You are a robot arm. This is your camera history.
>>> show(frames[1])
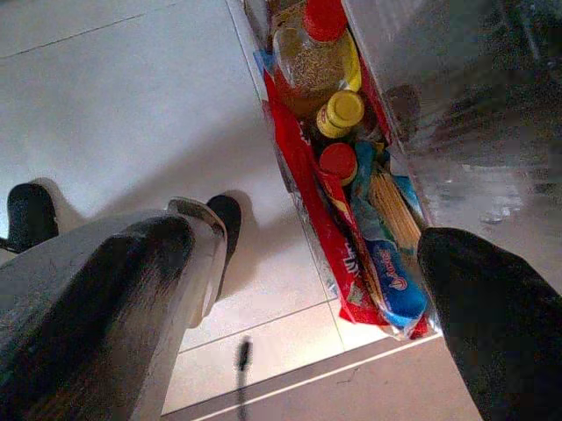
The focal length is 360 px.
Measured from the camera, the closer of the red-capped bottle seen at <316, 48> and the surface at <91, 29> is the red-capped bottle seen at <316, 48>.
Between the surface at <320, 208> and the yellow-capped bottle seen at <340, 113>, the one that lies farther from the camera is the surface at <320, 208>.
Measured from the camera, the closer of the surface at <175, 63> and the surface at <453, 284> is the surface at <453, 284>.
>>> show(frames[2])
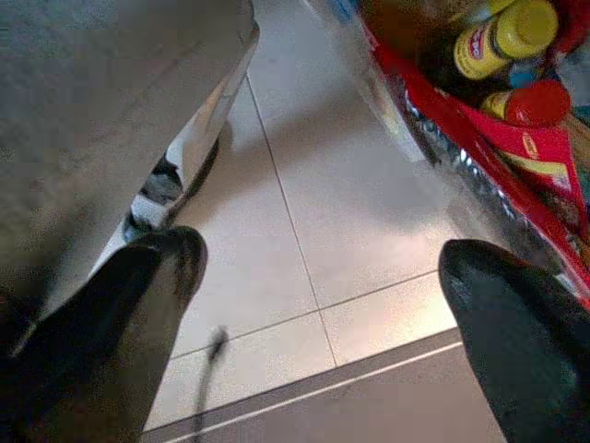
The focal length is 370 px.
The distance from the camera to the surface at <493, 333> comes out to 7.7 centimeters.
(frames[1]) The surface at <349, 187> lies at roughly 42.9 centimeters from the camera.
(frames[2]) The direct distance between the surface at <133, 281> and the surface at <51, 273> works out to 2.2 centimeters.
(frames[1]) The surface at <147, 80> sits 60.1 centimeters from the camera.
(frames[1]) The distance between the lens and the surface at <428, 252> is 9.6 centimeters.
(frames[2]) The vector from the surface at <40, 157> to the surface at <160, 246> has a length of 3.0 centimeters.
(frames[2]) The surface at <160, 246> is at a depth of 7.8 centimeters.
